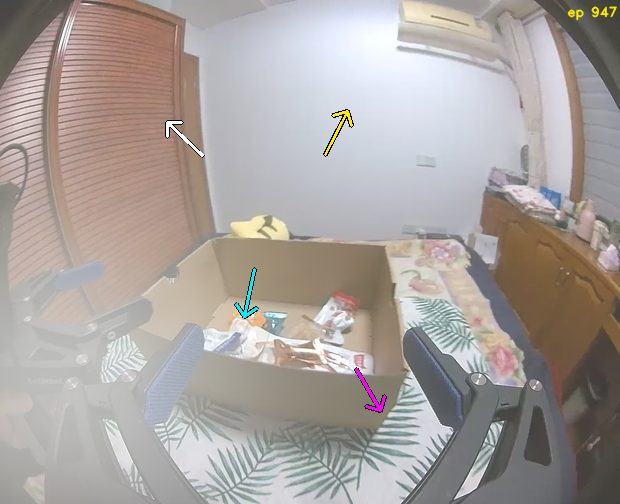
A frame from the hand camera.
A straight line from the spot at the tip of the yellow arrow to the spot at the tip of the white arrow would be 134.5 centimeters long.
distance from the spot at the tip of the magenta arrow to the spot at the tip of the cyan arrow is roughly 26.4 centimeters
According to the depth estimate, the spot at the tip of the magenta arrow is 18.4 centimeters from the camera.
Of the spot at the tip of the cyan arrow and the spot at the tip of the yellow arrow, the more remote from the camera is the spot at the tip of the yellow arrow.
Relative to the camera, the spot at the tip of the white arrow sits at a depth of 87.0 centimeters.
